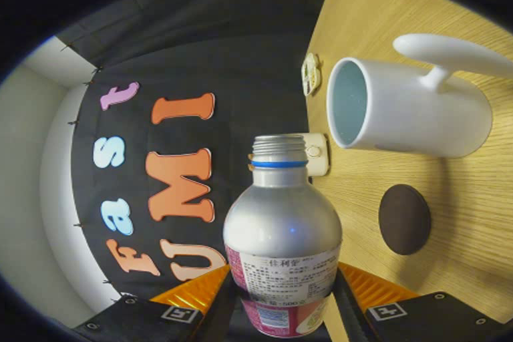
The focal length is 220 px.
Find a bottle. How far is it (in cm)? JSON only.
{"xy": [282, 233], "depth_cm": 9.4}
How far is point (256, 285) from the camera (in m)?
0.103
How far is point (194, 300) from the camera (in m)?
0.090
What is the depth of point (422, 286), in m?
0.146
